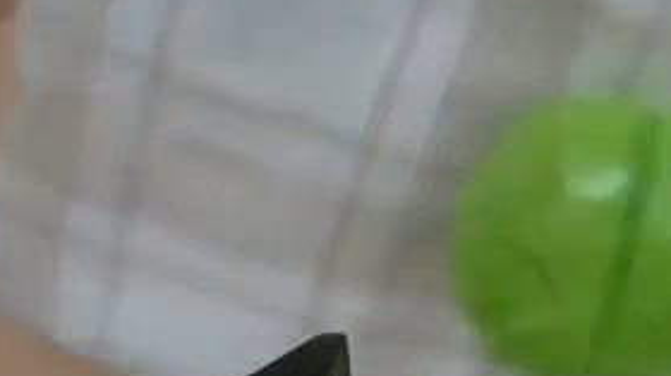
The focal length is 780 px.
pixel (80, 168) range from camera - 156 millimeters
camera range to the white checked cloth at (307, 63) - 141 millimeters
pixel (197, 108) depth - 147 millimeters
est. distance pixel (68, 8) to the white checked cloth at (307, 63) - 41 millimeters
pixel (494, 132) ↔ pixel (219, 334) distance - 69 millimeters
